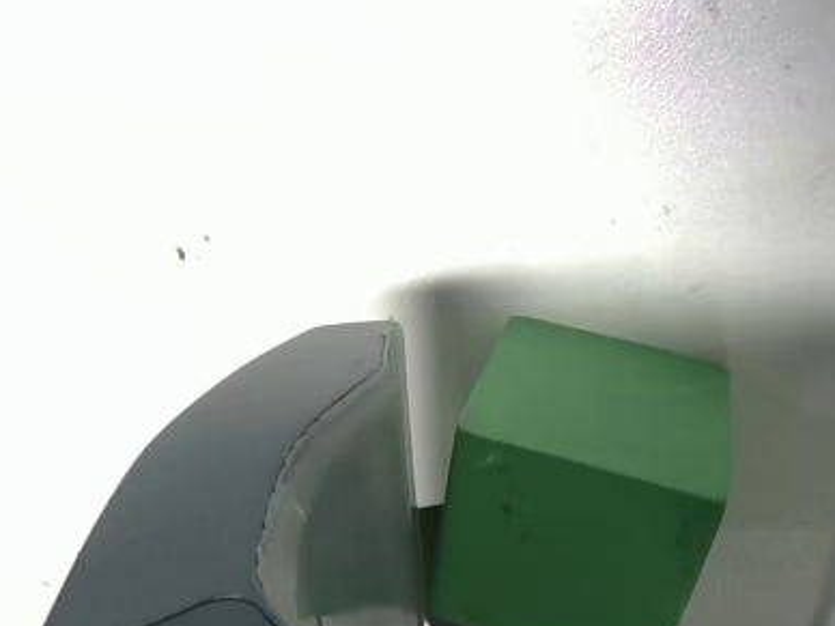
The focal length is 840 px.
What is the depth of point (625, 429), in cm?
12.8
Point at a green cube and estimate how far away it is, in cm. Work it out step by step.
Location: (582, 489)
Edges: (450, 465), (718, 528)
Span in the image = sqrt((718 - 450)^2 + (528 - 465)^2) = 275 px
Physical span: about 3.9 cm
Distance from the camera = focal length * physical span / span in the image = 840 * 3.9 / 275 = 11.9 cm
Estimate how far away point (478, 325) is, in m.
0.16
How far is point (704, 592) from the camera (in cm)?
17.4
